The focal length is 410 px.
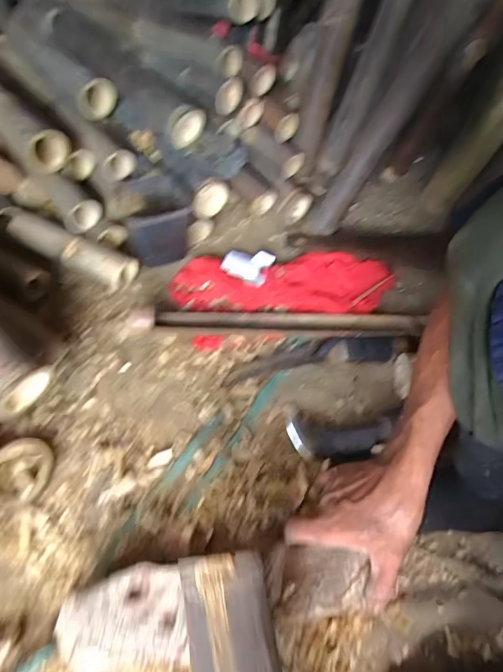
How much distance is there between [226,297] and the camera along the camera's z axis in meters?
0.71

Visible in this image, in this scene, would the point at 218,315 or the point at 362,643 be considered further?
the point at 218,315

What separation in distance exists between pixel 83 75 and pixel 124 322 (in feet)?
1.80

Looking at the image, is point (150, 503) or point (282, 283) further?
point (282, 283)

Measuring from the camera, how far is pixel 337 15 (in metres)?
0.72

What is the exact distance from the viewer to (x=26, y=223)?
28.65 inches

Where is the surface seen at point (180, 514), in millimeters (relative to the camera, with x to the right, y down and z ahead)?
(-88, 217, 525)

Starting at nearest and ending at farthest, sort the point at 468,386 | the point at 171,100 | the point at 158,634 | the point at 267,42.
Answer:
1. the point at 468,386
2. the point at 158,634
3. the point at 171,100
4. the point at 267,42

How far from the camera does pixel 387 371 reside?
643 mm

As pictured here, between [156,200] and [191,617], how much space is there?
0.61m

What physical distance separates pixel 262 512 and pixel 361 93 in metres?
0.72

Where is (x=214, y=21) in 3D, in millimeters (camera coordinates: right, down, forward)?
(-78, -657, 823)

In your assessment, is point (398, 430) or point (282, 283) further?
point (282, 283)

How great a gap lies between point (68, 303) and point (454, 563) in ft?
2.17

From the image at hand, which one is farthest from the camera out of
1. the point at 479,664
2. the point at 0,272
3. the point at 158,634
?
the point at 0,272

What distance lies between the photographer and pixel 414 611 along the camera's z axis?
48.2 centimetres

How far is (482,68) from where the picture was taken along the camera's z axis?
2.781 ft

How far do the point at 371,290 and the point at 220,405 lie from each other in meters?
0.34

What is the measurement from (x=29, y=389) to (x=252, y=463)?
30.6 cm

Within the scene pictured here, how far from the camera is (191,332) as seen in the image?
651 mm

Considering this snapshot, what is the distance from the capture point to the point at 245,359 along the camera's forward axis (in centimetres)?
66.2

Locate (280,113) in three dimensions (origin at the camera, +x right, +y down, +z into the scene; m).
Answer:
(0.063, -0.490, 0.881)

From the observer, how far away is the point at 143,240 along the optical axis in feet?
2.21
